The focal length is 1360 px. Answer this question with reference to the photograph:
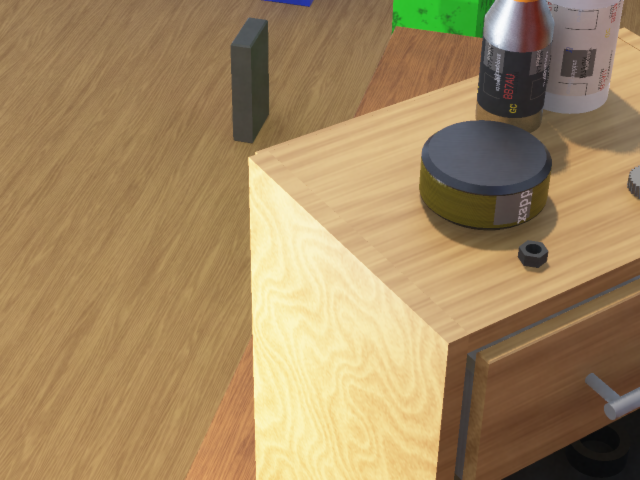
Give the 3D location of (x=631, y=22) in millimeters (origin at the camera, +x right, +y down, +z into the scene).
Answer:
(894, -625, 3891)

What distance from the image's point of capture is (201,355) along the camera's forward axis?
275.1cm

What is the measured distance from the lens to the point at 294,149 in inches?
37.21

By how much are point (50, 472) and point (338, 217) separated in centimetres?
174.7

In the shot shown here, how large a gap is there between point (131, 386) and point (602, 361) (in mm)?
1900

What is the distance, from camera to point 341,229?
0.87m

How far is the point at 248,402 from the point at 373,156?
0.64 m

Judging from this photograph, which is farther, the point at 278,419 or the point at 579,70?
the point at 278,419

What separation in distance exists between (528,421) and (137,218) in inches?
91.70

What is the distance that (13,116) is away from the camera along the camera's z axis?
3454 mm

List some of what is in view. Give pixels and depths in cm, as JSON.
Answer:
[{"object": "nut", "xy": [533, 254], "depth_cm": 84.0}]

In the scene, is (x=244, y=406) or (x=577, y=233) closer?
(x=577, y=233)

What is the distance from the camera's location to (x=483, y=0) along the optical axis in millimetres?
2505

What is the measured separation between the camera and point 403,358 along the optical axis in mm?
839

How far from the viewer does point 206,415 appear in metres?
2.62

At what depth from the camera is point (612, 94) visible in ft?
3.31

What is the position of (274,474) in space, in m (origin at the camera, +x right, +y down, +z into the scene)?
(-0.037, 0.189, 1.094)
